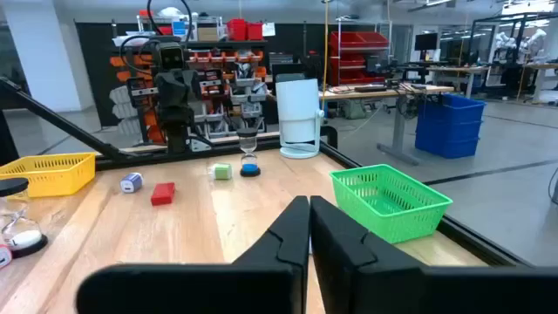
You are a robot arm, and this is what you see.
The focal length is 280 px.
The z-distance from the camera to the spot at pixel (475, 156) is 282 centimeters.
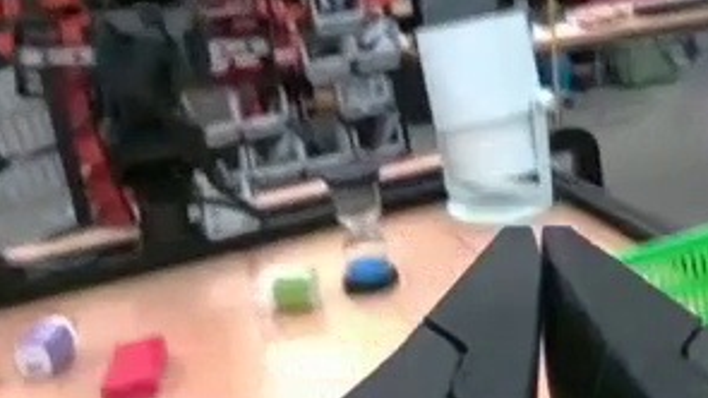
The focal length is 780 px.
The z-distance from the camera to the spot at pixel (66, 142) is 270 centimeters.
